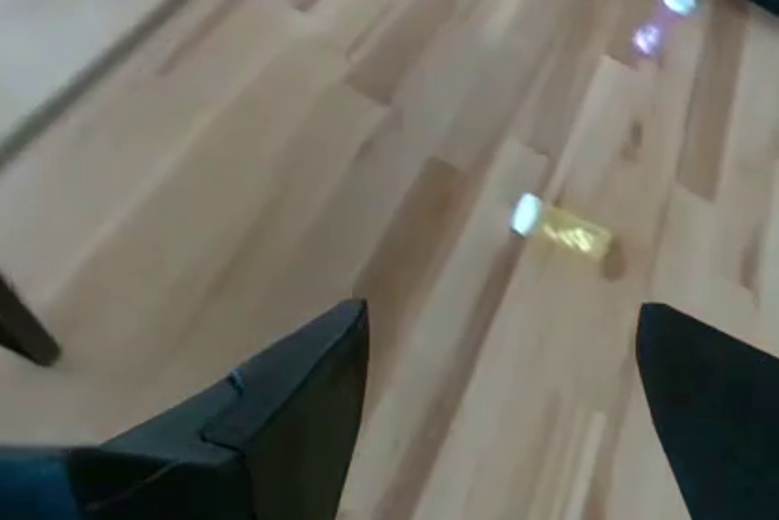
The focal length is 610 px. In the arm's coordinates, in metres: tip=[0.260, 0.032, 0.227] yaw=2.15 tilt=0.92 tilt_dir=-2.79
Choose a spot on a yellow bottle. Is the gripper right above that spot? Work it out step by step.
Yellow bottle: pixel (541, 220)
Where the gripper would land: (346, 498)
Error right in the image ≈ 0.120 m
Error up in the image ≈ 0.185 m
Image right, in the arm's axes = (cos(yaw), sin(yaw)) = (cos(2.15), sin(2.15)) = (-0.547, 0.837)
Image up, in the arm's axes = (-sin(yaw), cos(yaw)) = (-0.837, -0.547)
Move = error right * image right + error up * image up = 0.120 * (-0.547, 0.837) + 0.185 * (-0.837, -0.547) = (-0.220, -0.001) m
Target = tip + move = (0.260, 0.032) + (-0.220, -0.001) = (0.040, 0.031) m
Length of the move = sqrt((-0.220)^2 + (-0.001)^2) = 0.220 m
Lined up (within 0.02 m)? 0.220 >= 0.02, so no
